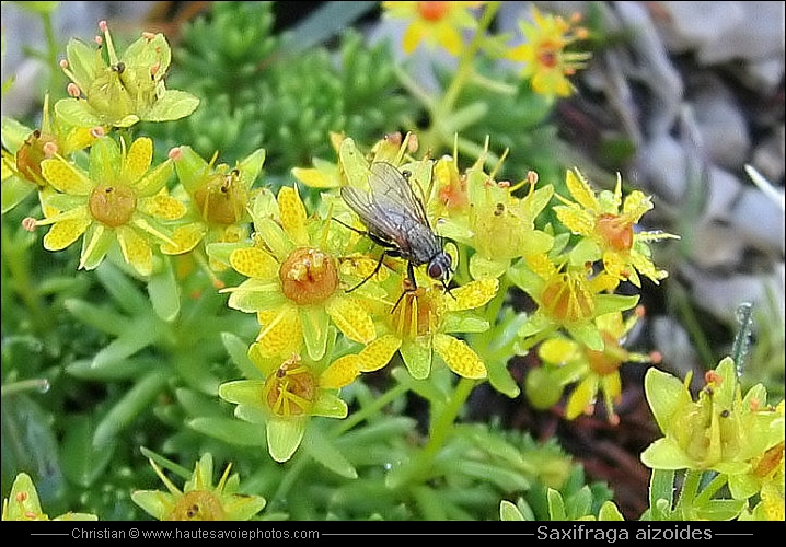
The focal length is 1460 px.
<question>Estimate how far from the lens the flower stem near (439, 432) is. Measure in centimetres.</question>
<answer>It's 10 cm away.</answer>
